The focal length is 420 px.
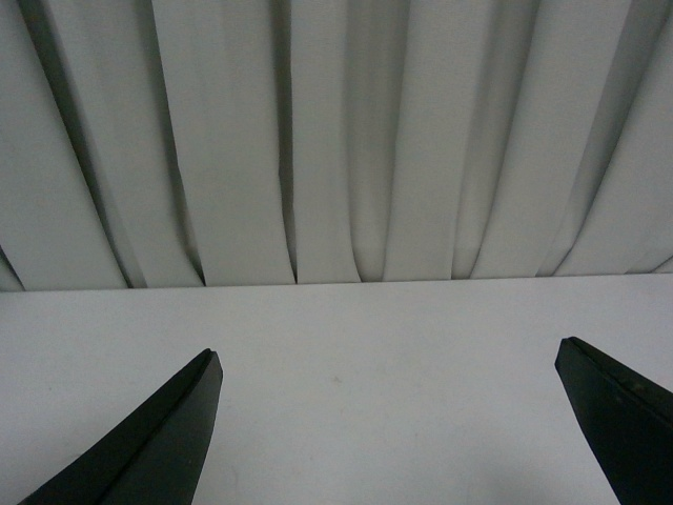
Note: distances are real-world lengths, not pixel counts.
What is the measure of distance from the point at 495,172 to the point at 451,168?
69 mm

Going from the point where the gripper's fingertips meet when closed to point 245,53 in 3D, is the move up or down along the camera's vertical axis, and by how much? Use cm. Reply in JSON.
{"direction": "up", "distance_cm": 22.4}

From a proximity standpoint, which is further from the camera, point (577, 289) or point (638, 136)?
point (577, 289)

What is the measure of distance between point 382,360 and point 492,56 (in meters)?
0.35

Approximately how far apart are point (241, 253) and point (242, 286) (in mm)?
62

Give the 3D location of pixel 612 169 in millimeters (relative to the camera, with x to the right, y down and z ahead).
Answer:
(337, -107, 507)

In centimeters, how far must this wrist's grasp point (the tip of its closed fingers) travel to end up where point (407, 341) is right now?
42.0

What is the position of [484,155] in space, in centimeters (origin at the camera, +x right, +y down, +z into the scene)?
(17.9, -12.4, 50.6)

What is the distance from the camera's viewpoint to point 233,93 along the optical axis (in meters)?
0.43

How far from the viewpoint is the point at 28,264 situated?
1.839 feet

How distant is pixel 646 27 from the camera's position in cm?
42.9

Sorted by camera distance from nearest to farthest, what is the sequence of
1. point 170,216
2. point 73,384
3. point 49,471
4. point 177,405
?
1. point 177,405
2. point 49,471
3. point 73,384
4. point 170,216

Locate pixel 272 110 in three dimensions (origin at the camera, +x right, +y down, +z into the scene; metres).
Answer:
(-0.069, -0.159, 0.454)

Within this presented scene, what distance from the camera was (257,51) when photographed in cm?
41.2

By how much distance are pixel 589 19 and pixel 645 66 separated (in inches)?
4.32

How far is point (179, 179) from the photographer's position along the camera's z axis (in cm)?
50.9

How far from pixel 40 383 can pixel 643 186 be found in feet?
2.45

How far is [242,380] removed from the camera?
17.91 inches

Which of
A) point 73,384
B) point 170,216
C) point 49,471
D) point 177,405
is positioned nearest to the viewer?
point 177,405

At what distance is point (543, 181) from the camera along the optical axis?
0.50 metres

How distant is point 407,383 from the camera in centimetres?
45.1

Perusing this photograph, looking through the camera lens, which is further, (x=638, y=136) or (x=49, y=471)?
(x=638, y=136)

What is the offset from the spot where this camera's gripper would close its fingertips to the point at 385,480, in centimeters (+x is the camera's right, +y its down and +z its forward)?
(3.4, 16.8, 25.6)

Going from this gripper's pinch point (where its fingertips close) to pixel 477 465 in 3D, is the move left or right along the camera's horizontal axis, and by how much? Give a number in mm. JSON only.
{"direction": "right", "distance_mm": 117}

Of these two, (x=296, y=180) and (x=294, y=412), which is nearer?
(x=294, y=412)

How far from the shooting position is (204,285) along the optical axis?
1.981ft

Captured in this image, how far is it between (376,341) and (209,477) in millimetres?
233
